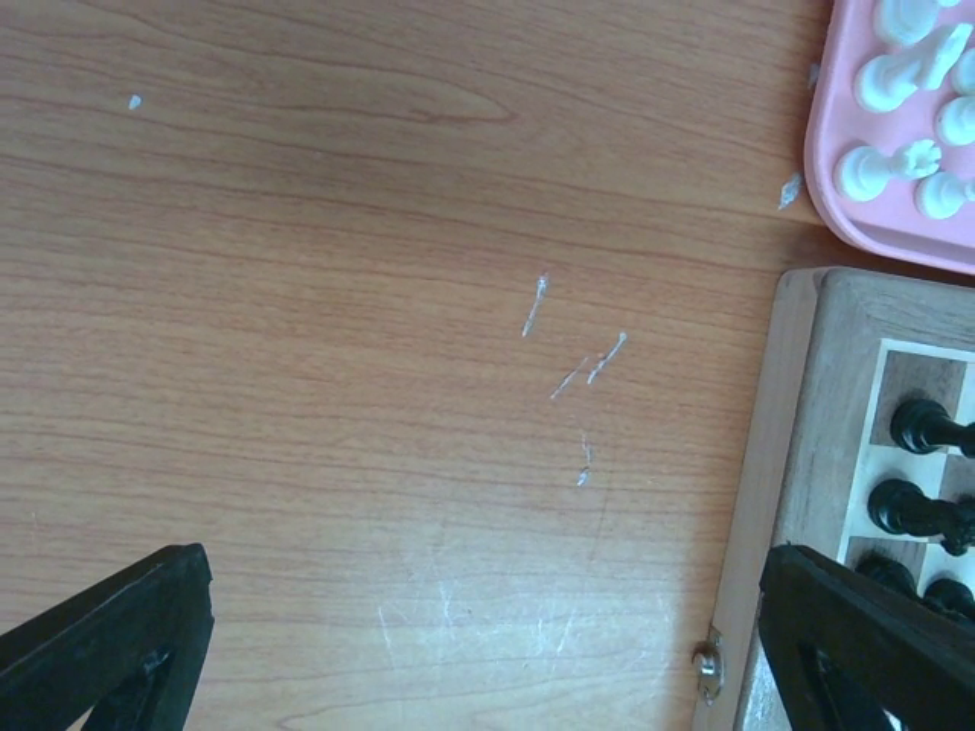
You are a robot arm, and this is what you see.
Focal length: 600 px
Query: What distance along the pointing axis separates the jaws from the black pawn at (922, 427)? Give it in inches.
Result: ~3.4 in
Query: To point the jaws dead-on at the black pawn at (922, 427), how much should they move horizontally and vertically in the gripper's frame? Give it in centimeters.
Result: 13.6 cm right / 2.2 cm down
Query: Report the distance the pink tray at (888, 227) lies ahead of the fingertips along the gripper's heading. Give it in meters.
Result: ~0.135 m
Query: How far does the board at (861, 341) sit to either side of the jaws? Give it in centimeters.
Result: 11.7 cm right
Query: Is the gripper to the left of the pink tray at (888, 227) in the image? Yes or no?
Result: yes
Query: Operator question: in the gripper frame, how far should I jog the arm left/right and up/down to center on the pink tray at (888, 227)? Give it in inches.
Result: 5.5 in right / 1.2 in up
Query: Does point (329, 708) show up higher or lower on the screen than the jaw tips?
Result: lower
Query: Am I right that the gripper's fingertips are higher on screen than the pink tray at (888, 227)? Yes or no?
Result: no
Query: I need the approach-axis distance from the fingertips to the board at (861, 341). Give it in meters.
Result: ~0.099 m
